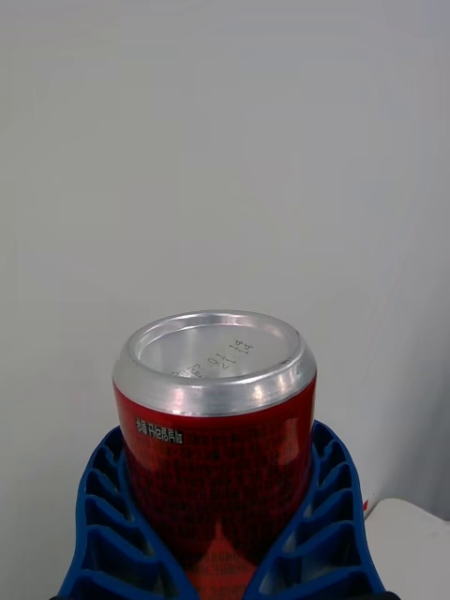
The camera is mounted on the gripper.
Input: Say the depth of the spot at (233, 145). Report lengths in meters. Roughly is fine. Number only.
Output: 0.25
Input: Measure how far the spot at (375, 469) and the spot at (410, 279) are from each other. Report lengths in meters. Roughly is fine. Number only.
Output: 0.31
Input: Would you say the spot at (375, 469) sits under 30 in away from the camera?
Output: Yes.
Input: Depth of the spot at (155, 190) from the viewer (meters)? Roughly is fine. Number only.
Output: 0.22
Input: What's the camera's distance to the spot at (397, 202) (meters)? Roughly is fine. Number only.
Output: 0.43
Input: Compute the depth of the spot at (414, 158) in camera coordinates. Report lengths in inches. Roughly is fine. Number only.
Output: 17
